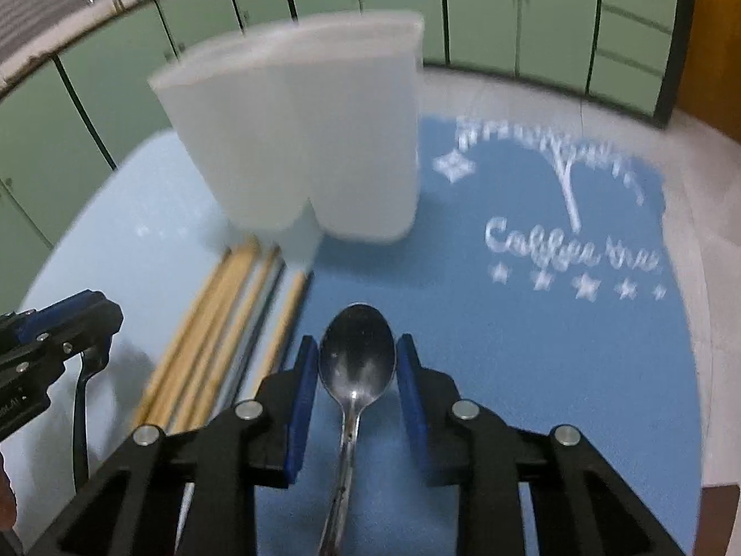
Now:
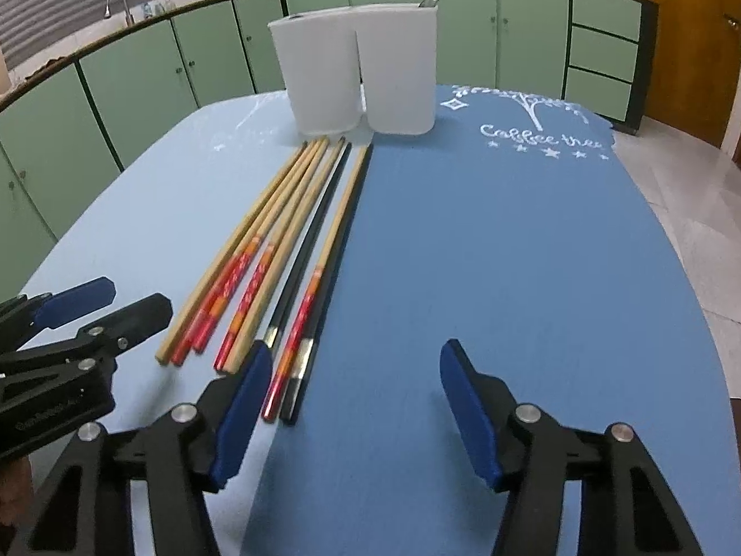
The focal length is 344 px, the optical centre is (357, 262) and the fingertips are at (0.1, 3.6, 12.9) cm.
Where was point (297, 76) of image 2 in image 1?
[208, 153]
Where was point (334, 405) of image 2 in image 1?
out of view
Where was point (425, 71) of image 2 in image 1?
[394, 140]
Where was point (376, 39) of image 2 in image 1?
[316, 99]
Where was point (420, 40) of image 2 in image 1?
[383, 96]
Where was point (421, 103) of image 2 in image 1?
[392, 190]
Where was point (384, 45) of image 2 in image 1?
[329, 107]
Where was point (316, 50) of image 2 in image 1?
[231, 115]
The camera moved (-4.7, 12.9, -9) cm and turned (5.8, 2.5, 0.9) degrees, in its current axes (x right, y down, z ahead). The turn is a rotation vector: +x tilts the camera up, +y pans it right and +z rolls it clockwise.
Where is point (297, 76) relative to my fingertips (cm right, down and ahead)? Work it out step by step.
In image 1: (208, 153)
Lens distortion: too large to triangulate
Estimated depth ≈ 28.4 cm
Right of the camera ≈ -5.6 cm
Down from the camera ≈ -17.3 cm
From the fingertips = (right, down, depth) - fingertips = (-5.6, -17.3, 28.4) - (0.1, 3.6, 12.9) = (-5.7, -20.9, 15.5) cm
Between the fingers? no
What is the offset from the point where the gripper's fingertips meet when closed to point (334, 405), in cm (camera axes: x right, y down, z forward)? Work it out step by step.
In image 1: out of view, so can't triangulate
Estimated depth ≈ 14.0 cm
Right of the camera ≈ -1.0 cm
Down from the camera ≈ 6.2 cm
From the fingertips = (right, down, depth) - fingertips = (-1.0, 6.2, 14.0) - (0.1, 3.6, 12.9) = (-1.1, 2.6, 1.1) cm
Between the fingers? no
